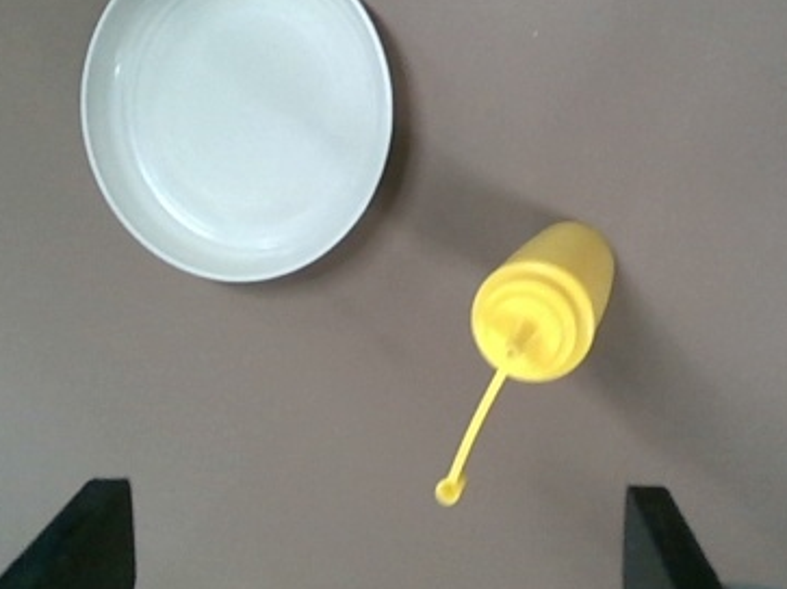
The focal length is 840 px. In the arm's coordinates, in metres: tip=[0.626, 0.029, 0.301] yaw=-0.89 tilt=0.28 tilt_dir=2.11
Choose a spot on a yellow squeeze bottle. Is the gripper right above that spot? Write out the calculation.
Yellow squeeze bottle: at (538, 308)
Going straight down, the gripper lands at: (522, 327)
Gap right in the image ≈ 0.006 m
Gap up in the image ≈ 0.008 m
Image right, in the arm's axes = (cos(yaw), sin(yaw)) = (cos(-0.89), sin(-0.89)) = (0.629, -0.777)
Image up, in the arm's axes = (-sin(yaw), cos(yaw)) = (0.777, 0.629)
Move = gap right × image right + gap up × image up = 0.006 × (0.629, -0.777) + 0.008 × (0.777, 0.629) = (0.010, 0.000) m
Goal = tip + move = (0.626, 0.029) + (0.010, 0.000) = (0.636, 0.029) m
Distance to move = √(0.010² + 0.000²) = 0.010 m
Lined up (within 0.02 m)? 0.010 < 0.02, so yes
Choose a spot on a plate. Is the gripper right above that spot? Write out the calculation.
Plate: at (235, 98)
Going straight down, the gripper lands at: (522, 327)
Gap right in the image ≈ -0.196 m
Gap up in the image ≈ 0.095 m
Image right, in the arm's axes = (cos(yaw), sin(yaw)) = (cos(-0.89), sin(-0.89)) = (0.629, -0.777)
Image up, in the arm's axes = (-sin(yaw), cos(yaw)) = (0.777, 0.629)
Move = gap right × image right + gap up × image up = -0.196 × (0.629, -0.777) + 0.095 × (0.777, 0.629) = (-0.049, 0.212) m
Goal = tip + move = (0.626, 0.029) + (-0.049, 0.212) = (0.577, 0.241) m
Distance to move = √((-0.049)² + 0.212²) = 0.218 m
Lined up (within 0.02 m)? 0.218 ≥ 0.02, so no
